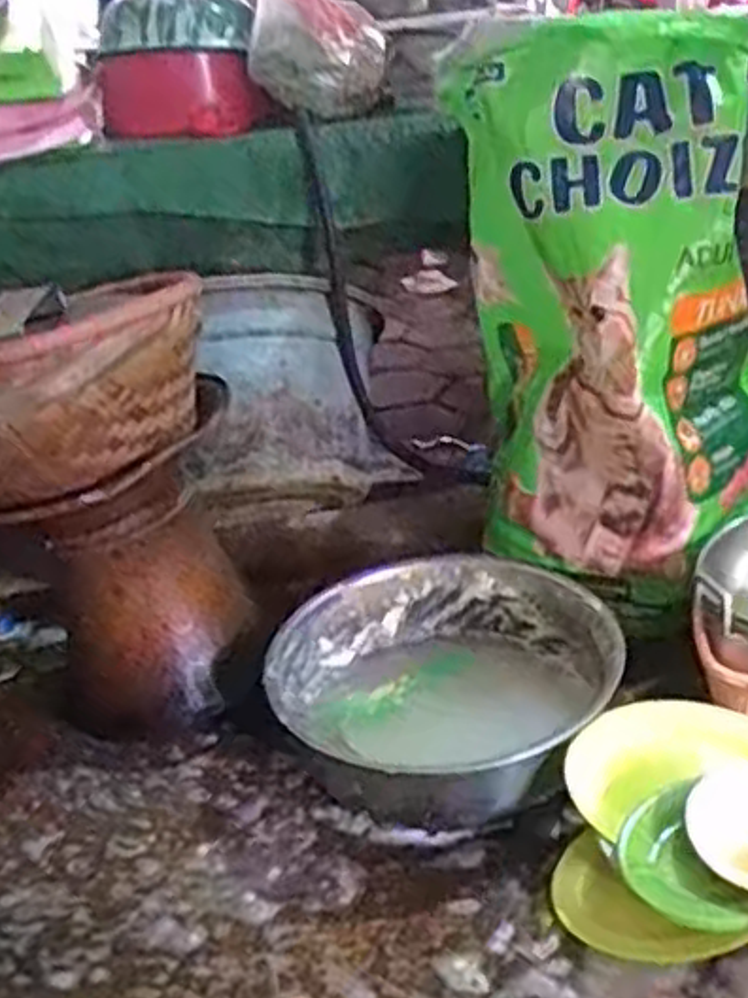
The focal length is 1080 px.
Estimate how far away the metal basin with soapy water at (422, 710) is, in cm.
120.3
